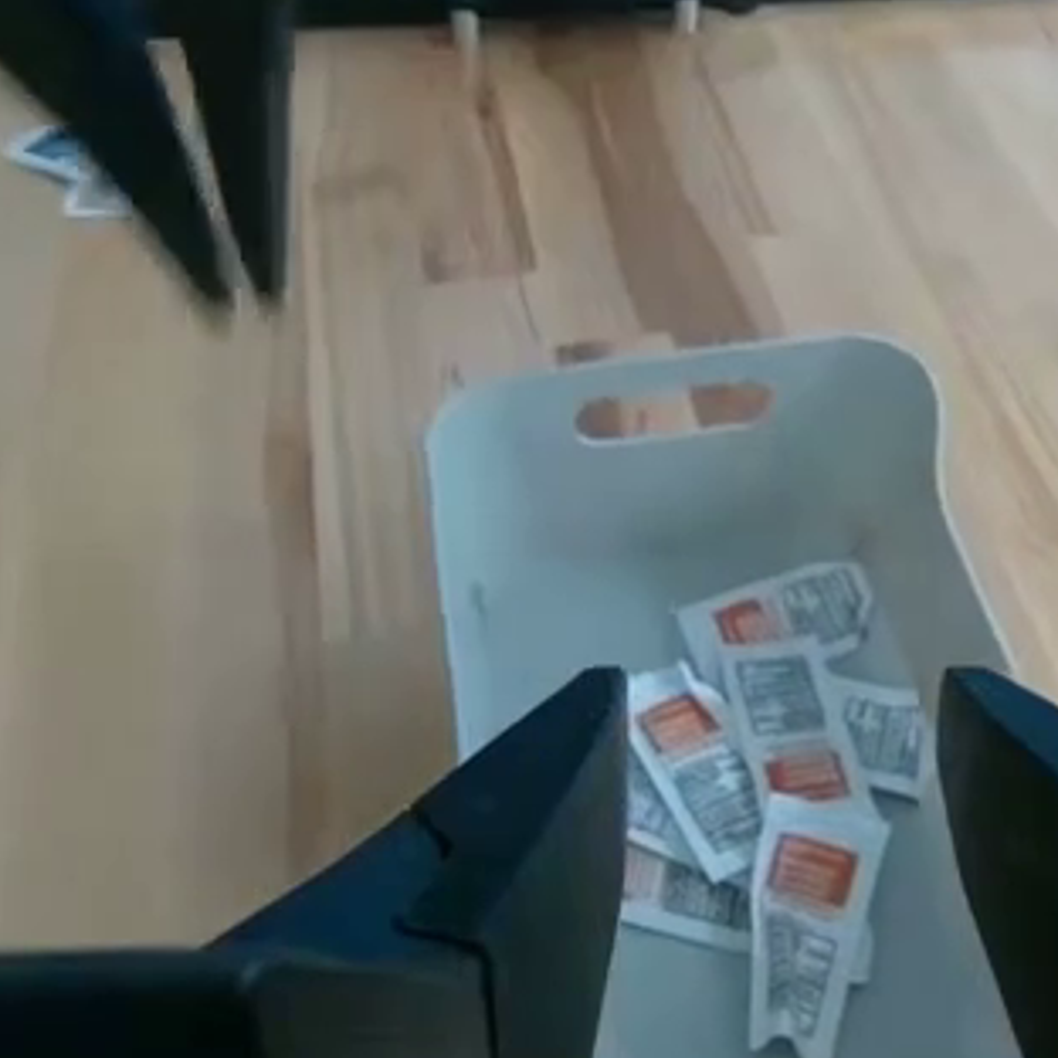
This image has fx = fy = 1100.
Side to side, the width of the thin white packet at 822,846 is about 1.1 inches.
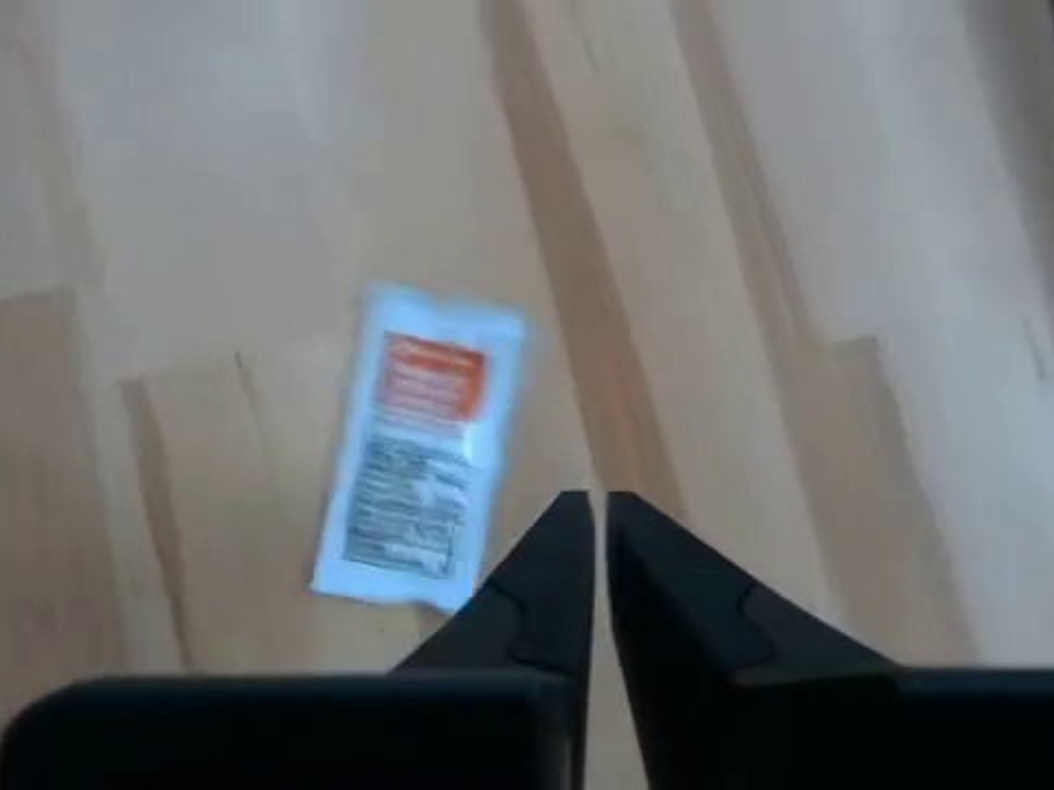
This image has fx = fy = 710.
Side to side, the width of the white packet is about 1.3 inches.
